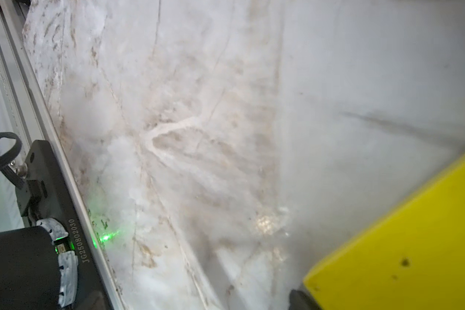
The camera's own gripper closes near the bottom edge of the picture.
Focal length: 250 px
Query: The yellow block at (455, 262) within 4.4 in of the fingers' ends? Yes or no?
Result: Yes
